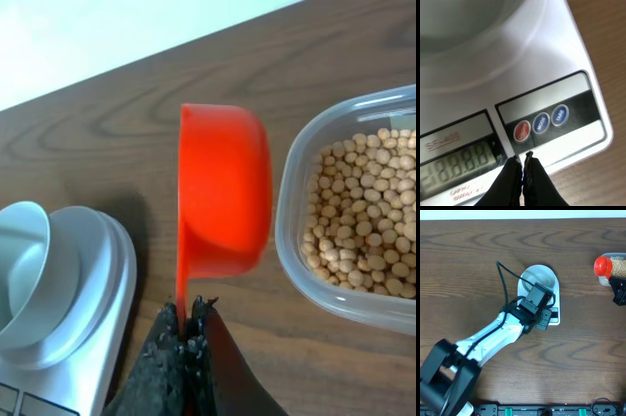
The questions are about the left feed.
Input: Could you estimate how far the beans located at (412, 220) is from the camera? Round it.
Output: 18 centimeters.
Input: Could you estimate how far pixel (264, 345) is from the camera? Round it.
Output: 24 centimeters.
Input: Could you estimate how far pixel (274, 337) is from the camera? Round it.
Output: 24 centimeters.
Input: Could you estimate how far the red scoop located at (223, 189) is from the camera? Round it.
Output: 9 centimeters.
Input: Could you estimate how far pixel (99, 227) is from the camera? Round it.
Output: 31 centimeters.
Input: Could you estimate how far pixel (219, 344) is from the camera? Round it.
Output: 7 centimeters.
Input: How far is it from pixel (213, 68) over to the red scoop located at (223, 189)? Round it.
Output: 34 centimeters.
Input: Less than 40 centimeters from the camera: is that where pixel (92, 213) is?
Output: Yes.
